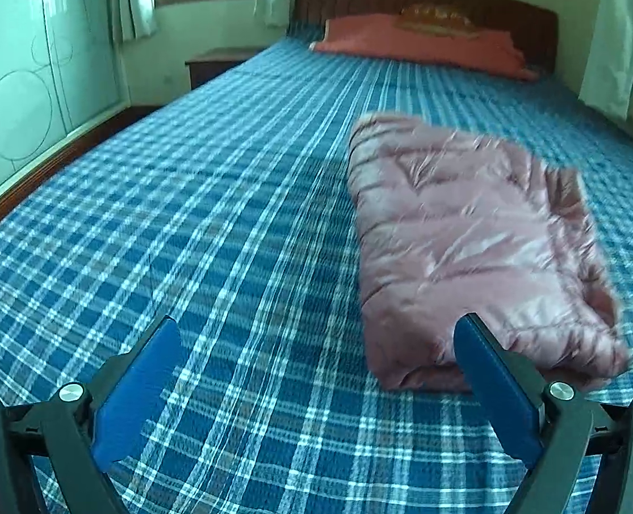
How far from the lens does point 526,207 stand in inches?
11.80

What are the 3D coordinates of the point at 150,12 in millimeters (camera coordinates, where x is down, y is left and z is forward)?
(-1470, 1034, 1576)

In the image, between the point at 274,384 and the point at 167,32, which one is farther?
the point at 167,32

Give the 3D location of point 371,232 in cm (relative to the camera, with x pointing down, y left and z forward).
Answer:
(-2.1, -4.6, 29.2)

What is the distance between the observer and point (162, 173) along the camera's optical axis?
1.545ft

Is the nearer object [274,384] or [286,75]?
[274,384]

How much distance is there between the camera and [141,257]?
0.343 metres

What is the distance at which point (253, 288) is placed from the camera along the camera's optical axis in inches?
12.75

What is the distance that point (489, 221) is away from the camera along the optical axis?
0.906 ft

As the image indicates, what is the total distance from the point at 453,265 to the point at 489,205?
0.091 meters

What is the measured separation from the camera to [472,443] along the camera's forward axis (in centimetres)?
21.1

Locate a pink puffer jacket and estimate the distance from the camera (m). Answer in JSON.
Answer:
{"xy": [472, 248], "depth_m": 0.255}

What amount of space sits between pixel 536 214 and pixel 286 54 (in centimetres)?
116.5

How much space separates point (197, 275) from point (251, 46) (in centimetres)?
178.7

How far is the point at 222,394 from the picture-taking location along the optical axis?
245mm

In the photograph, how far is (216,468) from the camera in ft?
0.655

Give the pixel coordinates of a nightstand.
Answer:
[222,64]

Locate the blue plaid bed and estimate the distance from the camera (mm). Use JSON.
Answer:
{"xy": [205, 226], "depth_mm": 386}

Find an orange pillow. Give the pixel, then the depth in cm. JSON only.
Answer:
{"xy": [420, 44], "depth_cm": 119.5}

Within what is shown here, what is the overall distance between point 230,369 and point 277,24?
1.796 meters
